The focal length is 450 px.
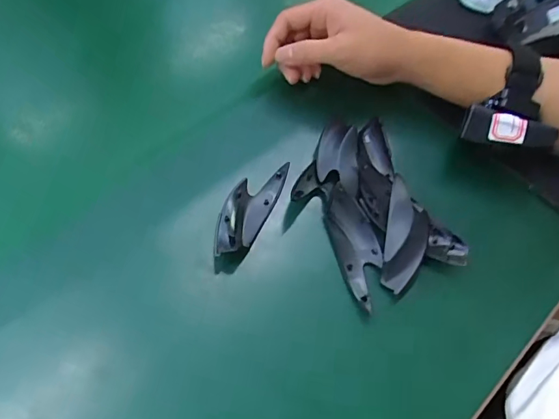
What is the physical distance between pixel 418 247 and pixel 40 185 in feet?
2.840

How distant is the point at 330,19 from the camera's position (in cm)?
39.5

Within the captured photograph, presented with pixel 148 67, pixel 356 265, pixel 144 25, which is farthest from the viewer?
pixel 148 67

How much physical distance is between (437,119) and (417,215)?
0.382ft

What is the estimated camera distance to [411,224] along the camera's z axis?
1.178 ft

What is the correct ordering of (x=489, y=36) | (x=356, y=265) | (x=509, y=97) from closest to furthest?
1. (x=356, y=265)
2. (x=509, y=97)
3. (x=489, y=36)

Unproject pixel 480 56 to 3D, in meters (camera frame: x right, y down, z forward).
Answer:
(0.175, -0.134, 0.407)

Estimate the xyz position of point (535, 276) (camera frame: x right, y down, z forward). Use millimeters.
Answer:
(201, 53, 370)

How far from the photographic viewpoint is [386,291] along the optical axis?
33.8 cm

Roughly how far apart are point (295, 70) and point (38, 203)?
2.521 feet

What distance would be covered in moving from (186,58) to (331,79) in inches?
20.07

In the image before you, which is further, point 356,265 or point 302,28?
point 302,28

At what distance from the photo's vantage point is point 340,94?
430mm

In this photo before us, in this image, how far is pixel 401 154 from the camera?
0.415 metres

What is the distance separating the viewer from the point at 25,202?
94.2cm

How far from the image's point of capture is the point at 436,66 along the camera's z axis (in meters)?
0.395

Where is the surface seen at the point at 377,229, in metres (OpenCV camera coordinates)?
(0.076, 0.016, 0.358)

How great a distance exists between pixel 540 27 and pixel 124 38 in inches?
26.40

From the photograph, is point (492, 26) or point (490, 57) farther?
point (492, 26)

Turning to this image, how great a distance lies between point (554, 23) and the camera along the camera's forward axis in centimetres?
50.7

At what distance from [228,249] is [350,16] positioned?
24.0cm

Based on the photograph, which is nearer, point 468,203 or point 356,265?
point 356,265

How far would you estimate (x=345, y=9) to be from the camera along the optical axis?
16.33 inches
